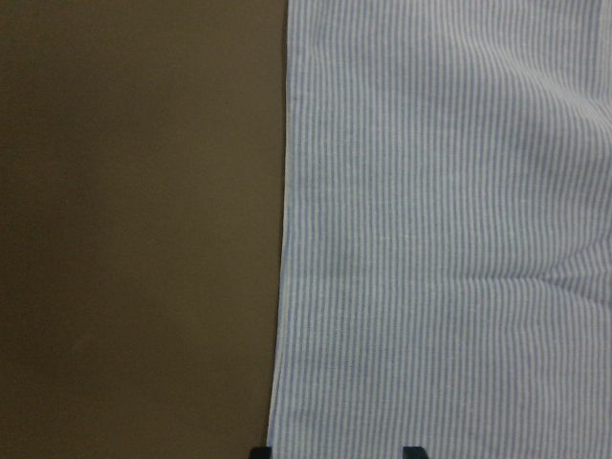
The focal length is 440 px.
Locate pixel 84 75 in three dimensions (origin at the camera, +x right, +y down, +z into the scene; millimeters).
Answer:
(-85, -60, 171)

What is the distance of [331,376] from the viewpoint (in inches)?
6.59

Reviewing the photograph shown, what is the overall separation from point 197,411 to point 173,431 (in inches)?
0.43

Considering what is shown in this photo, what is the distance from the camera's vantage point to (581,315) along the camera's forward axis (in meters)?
0.17

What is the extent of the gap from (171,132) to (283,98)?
0.148ft

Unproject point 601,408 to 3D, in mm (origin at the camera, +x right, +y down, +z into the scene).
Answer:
(115, 69, 172)

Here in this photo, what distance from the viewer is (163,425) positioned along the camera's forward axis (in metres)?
0.16

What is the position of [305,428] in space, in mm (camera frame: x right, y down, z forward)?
(0, 73, 165)

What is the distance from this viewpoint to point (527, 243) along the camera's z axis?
0.573 ft

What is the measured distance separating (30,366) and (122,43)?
12.6 centimetres

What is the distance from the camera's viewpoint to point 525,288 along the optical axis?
0.573ft

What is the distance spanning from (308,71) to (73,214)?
4.15 inches

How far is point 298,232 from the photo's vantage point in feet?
0.56

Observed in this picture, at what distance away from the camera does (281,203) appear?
172 mm

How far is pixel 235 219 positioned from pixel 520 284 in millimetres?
114

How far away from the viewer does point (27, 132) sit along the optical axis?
0.17 meters

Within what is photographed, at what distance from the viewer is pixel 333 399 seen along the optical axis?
167mm

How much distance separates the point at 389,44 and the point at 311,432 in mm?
154
